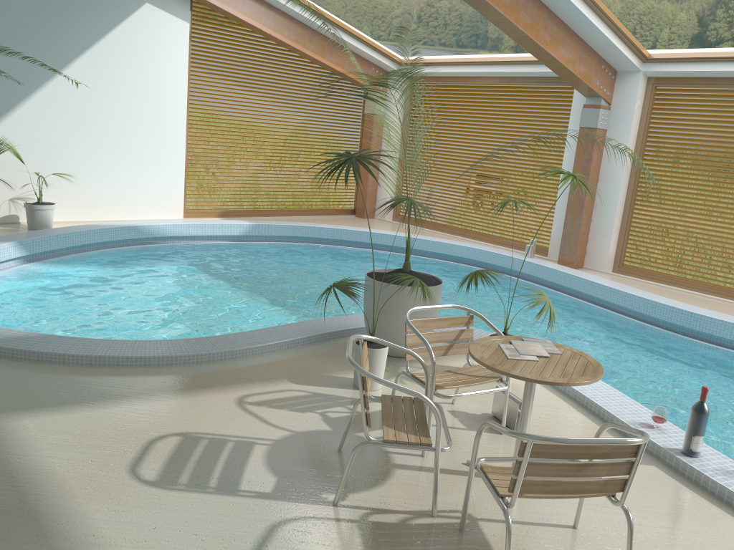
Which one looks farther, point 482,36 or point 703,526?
point 482,36

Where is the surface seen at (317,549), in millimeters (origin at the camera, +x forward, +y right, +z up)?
(2781, -215, -1202)

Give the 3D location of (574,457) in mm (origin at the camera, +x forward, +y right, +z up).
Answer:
(2542, 830, -733)

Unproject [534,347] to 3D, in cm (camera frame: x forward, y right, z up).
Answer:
(351, 92, -40)

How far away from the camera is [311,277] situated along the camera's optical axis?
8943mm

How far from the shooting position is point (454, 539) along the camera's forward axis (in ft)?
9.66

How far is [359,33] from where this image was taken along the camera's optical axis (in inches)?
467

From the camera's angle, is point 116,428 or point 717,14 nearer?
point 116,428

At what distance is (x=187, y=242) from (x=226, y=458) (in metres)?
7.60

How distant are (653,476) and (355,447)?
188cm

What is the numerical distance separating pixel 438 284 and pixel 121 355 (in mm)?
2513

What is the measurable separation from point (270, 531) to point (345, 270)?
6859 millimetres

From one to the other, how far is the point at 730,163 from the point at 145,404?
8.58 m

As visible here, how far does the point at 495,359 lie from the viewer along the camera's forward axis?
3.28 m

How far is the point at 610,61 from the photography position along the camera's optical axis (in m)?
9.31

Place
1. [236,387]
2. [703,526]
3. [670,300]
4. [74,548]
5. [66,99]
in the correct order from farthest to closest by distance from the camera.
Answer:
[66,99] → [670,300] → [236,387] → [703,526] → [74,548]

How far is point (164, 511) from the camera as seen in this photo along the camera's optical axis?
9.65 feet

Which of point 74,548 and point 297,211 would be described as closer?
point 74,548

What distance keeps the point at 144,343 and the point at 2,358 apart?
3.11 ft

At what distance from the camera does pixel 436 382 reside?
152 inches

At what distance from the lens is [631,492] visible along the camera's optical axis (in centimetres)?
351

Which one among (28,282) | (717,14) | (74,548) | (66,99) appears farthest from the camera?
(717,14)

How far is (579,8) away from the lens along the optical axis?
792cm
